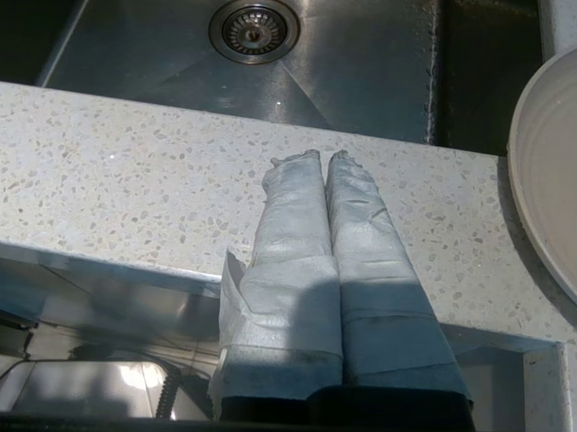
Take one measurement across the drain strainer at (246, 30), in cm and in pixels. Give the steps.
Real size ≈ 11.7 cm
Endpoints: (209, 30), (298, 30)
Size in pixels = 298 − 209 = 89 px
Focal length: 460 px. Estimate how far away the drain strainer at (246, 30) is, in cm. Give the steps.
Distance = focal length × real size / size in pixels = 460 × 11.7 / 89 = 60.5 cm
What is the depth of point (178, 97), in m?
0.56
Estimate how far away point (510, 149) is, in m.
0.23
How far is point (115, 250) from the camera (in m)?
0.24
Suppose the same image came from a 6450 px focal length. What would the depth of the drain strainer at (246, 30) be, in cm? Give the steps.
Distance = focal length × real size / size in pixels = 6450 × 11.7 / 89 = 847.9 cm
